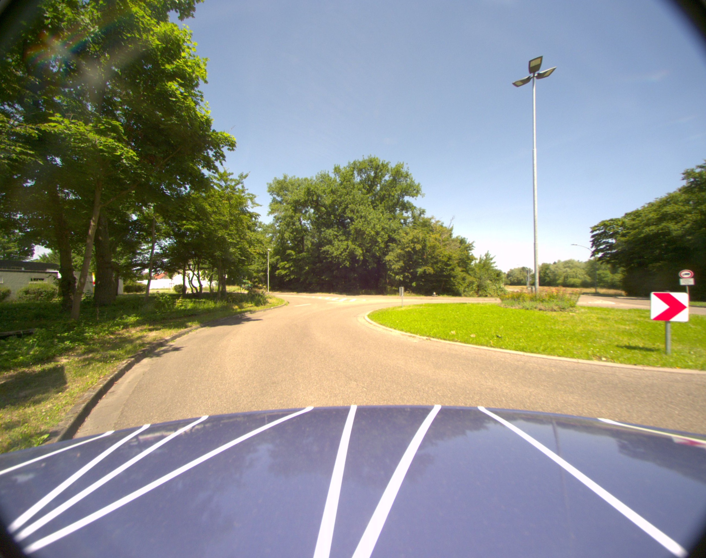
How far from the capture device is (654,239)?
1158 inches

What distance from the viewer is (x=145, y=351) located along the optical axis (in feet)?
19.7

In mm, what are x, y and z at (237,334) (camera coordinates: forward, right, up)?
(8147, -3834, -1740)

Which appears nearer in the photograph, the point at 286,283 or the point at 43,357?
the point at 43,357

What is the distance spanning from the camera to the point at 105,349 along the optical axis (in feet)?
20.0

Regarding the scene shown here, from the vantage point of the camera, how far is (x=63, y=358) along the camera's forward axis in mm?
5220

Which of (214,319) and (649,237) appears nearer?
(214,319)

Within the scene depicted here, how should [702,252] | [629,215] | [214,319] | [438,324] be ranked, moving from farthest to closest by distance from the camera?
[629,215] → [702,252] → [214,319] → [438,324]

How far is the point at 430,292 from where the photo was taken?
28254 mm

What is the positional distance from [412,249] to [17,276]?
1327 inches

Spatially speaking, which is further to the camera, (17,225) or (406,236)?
(406,236)

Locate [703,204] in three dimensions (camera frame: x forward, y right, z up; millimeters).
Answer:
(20753, 29265, 6425)

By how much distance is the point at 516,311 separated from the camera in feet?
31.6

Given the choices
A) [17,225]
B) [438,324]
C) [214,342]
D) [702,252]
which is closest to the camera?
[214,342]

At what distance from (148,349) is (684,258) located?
4331 centimetres

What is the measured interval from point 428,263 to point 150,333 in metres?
24.1

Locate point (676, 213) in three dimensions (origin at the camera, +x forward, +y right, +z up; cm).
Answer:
(2425, 3151, 664)

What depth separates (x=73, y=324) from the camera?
8080 mm

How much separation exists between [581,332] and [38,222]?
23976 millimetres

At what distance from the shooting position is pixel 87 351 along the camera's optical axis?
5.77m

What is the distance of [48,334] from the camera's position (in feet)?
20.8

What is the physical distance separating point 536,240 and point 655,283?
31305 millimetres

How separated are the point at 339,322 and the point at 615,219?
145ft
